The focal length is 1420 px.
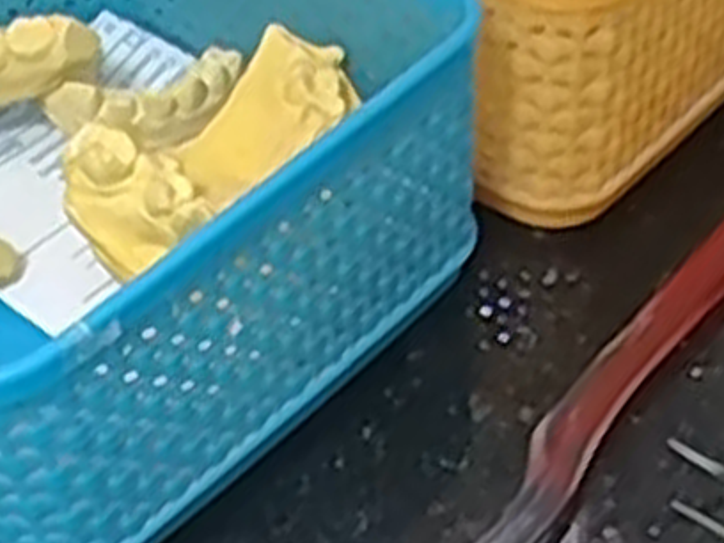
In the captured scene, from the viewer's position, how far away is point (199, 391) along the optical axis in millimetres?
248

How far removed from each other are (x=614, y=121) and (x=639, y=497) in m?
0.081

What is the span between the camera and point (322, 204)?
0.828 ft

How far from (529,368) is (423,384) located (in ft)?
0.071

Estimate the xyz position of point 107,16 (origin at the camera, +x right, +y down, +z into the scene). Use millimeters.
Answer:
(-63, -63, 354)

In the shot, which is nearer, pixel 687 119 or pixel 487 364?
pixel 487 364

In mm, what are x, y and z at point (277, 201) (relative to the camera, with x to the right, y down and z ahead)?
(-14, -12, 243)

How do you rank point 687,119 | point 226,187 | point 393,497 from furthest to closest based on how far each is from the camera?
point 687,119, point 226,187, point 393,497

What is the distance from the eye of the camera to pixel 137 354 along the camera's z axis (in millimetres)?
230

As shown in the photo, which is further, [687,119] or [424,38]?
[687,119]

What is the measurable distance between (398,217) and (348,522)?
5.9 centimetres

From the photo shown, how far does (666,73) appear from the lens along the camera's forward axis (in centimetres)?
30.8

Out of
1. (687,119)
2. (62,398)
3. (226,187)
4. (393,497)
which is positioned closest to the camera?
(62,398)

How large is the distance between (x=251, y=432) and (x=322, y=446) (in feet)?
0.056

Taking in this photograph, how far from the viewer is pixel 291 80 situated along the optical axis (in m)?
0.299

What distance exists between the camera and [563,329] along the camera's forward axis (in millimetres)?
297

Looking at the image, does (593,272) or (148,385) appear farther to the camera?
(593,272)

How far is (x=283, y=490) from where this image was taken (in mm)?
270

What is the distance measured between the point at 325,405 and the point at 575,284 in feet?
0.205

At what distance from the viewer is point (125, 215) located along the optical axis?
274 mm

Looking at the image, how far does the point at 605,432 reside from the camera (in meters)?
0.274

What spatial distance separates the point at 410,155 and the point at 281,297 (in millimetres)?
37

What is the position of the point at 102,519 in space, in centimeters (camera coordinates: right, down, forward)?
(-4.6, 4.3, 24.4)
